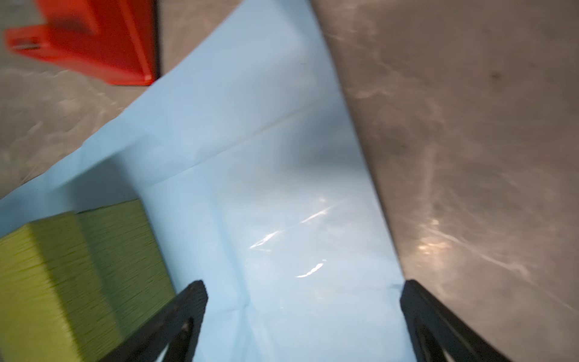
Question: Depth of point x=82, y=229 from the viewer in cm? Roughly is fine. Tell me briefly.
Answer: Estimated at 16 cm.

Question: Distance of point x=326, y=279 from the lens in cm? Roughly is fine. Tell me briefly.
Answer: Estimated at 16 cm.

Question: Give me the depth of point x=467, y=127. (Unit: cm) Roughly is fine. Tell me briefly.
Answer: Point x=467, y=127 sits about 12 cm away.

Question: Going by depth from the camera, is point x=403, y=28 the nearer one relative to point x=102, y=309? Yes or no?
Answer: yes

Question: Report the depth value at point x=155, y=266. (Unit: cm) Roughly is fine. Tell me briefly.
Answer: 20 cm or so.

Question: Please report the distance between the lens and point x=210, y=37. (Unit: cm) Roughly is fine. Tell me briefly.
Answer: It's about 16 cm away.

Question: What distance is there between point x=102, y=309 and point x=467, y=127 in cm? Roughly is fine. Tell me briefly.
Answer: roughly 28 cm

